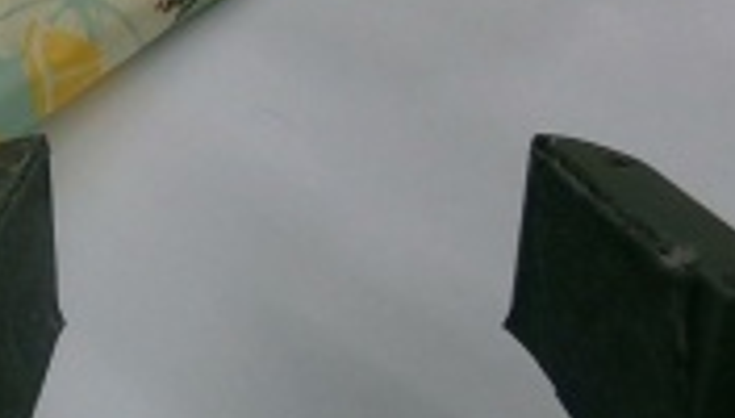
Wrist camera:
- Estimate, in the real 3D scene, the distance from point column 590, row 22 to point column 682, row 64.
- About 1.9 cm
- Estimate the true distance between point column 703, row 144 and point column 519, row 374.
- About 5.7 cm
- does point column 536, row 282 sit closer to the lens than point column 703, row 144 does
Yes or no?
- Yes
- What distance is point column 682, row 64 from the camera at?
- About 18.1 cm
